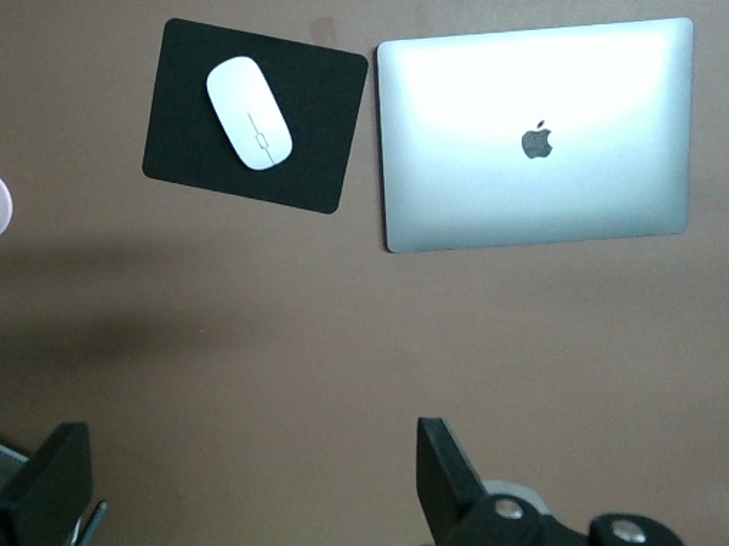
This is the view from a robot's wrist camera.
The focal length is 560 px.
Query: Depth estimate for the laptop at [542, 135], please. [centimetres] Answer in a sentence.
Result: Seen from the camera, the laptop at [542, 135] lies at a depth of 54.4 cm.
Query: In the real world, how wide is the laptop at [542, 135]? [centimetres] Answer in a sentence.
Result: From the image, the width of the laptop at [542, 135] is estimated at 20.8 cm.
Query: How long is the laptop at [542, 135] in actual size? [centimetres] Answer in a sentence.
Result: The overall length of the laptop at [542, 135] works out to 30.1 cm.
